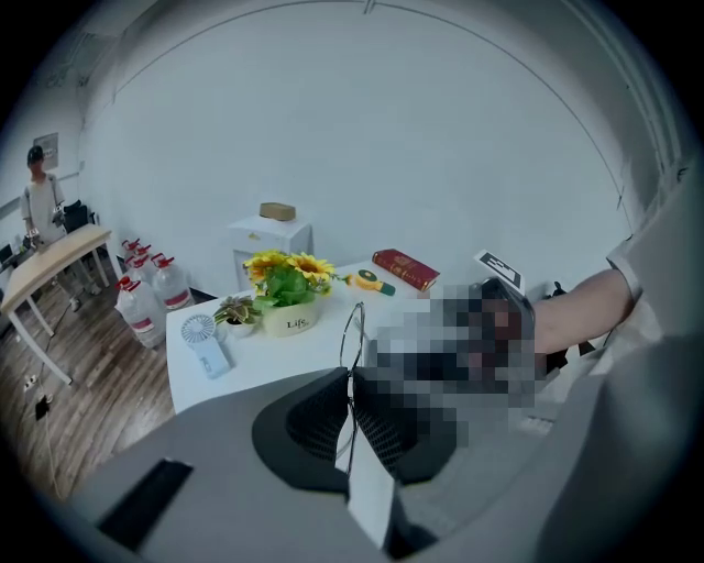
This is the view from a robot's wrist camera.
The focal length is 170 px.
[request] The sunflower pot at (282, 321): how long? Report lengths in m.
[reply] 0.114
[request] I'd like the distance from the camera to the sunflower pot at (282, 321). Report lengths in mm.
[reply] 312
